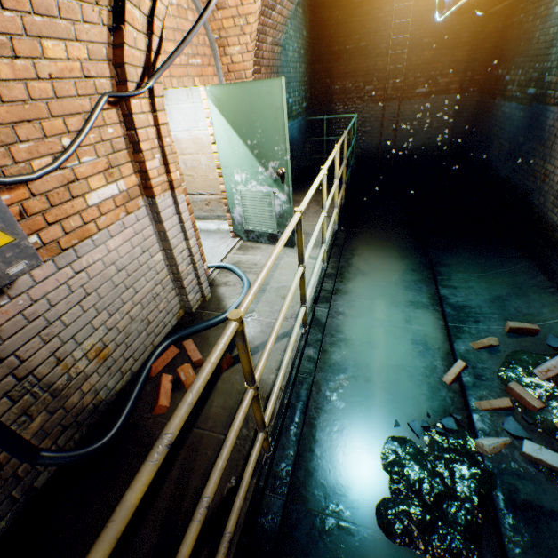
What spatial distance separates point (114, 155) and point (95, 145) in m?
0.17

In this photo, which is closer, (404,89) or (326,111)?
(404,89)

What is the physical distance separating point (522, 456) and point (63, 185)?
4216 mm

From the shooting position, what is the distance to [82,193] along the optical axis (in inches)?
77.2

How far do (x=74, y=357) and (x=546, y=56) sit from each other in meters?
7.94

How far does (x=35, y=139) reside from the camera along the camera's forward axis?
1.63 m

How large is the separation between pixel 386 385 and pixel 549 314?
2.27 meters

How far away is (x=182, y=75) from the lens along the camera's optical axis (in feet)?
10.0

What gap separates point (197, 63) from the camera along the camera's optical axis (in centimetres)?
329

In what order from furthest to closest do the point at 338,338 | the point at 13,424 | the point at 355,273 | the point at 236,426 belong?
the point at 355,273, the point at 338,338, the point at 13,424, the point at 236,426

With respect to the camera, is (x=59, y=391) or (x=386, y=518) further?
(x=386, y=518)

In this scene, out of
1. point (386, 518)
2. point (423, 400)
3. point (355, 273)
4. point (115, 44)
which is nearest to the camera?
point (115, 44)

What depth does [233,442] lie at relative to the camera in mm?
1330

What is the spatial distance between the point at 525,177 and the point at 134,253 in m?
6.52

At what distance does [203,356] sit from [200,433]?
742 millimetres

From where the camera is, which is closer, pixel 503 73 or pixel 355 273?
pixel 355 273

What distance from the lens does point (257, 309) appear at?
127 inches

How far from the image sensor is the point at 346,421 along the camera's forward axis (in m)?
3.07

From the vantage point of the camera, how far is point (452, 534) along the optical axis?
2187 mm

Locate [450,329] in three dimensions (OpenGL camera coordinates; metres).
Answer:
(2.34, -0.68, -3.85)

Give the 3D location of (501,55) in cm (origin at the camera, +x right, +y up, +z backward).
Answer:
(523, 524, -671)

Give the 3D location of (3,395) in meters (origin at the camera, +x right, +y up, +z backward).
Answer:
(-1.60, -0.68, -1.65)

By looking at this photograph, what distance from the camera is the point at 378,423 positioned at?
3.03 metres
